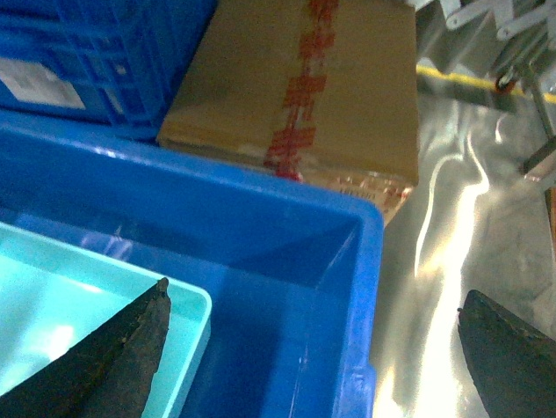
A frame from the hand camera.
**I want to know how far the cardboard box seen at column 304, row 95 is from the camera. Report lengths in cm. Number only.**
55.8

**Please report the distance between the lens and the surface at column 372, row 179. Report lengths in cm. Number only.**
51.0

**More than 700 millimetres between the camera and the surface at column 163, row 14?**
No

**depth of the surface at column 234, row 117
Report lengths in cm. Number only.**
52.5

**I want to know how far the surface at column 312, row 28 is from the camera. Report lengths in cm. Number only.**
64.7

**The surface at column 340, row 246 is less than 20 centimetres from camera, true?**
No

